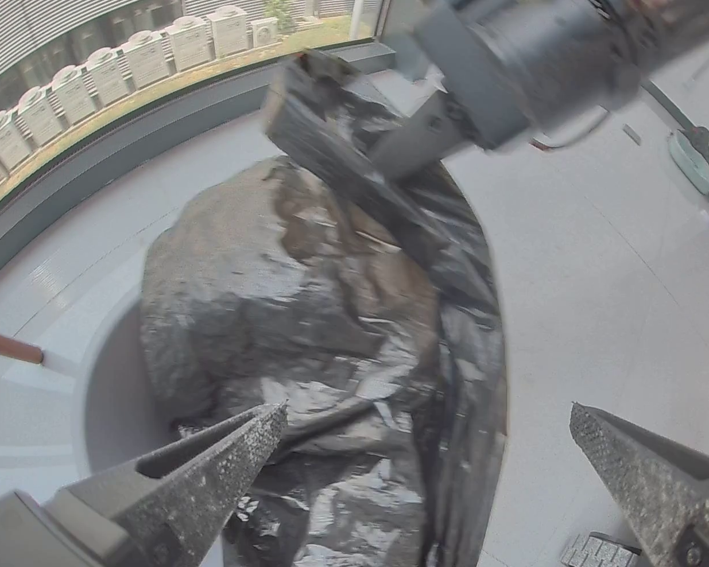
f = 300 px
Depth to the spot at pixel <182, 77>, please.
Estimated at 470 mm.
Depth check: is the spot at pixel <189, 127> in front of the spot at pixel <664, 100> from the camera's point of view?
yes
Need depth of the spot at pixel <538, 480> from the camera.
Around 353 mm.
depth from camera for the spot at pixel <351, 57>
It's about 606 mm away.
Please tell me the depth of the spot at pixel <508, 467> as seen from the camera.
Looks like 361 mm.
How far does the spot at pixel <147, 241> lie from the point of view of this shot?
I'd estimate 431 mm.
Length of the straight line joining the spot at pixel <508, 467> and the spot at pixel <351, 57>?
approx 881 mm
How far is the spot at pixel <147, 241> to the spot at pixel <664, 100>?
Just about 3358 mm.
